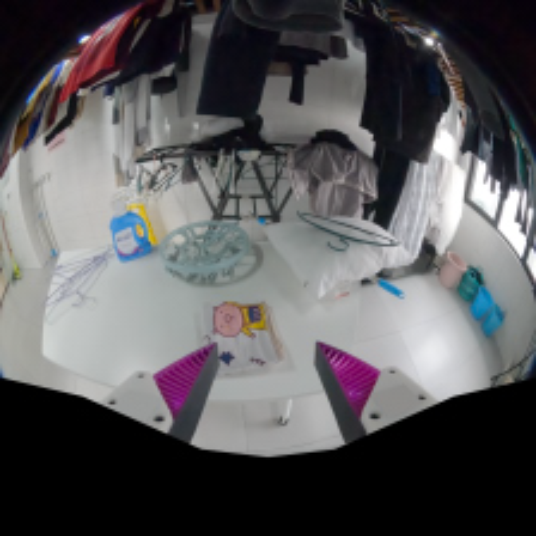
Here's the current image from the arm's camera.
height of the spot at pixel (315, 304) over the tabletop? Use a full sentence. The spot at pixel (315, 304) is 0.00 meters above the tabletop.
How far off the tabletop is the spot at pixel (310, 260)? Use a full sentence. Measured up from the tabletop, the spot at pixel (310, 260) is at 0.11 meters.
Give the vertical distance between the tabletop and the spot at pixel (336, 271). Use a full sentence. Measured up from the tabletop, the spot at pixel (336, 271) is at 0.10 meters.
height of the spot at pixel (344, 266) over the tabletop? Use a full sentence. Measured up from the tabletop, the spot at pixel (344, 266) is at 0.11 meters.
